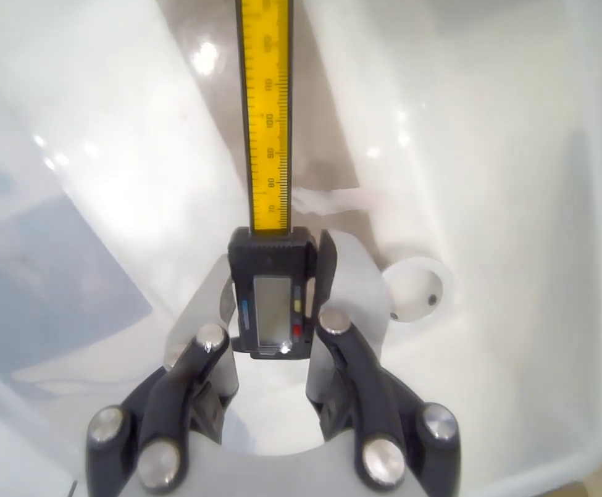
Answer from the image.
> Give an estimate of the distance between the yellow graduated beam @ (x=267, y=102) and the spot at pixel (x=537, y=380). Tell me briefly.
11.1 inches or so.
> How long would a straight line from the spot at pixel (x=439, y=175) to the spot at pixel (x=126, y=376) be? Tell me briefly.
9.8 inches or so.
> How far off is the yellow graduated beam @ (x=267, y=102) from whoever took this picture? Answer in a sentence.
It's about 3.6 inches away.
> Need the farther of the spot at pixel (x=126, y=376) and the spot at pixel (x=439, y=175) from the camera. Answer in a sentence.
The spot at pixel (x=126, y=376) is further away.
> Judging by depth only, is the spot at pixel (x=261, y=421) nearer to the viewer than the spot at pixel (x=127, y=329)?
No.
> Straight-line distance, the spot at pixel (x=261, y=421) to the spot at pixel (x=490, y=185)? Tell me briefly.
About 9.0 inches apart.
> At what distance from the camera does the spot at pixel (x=537, y=380) appear? Tell me briefly.
9.1 inches.
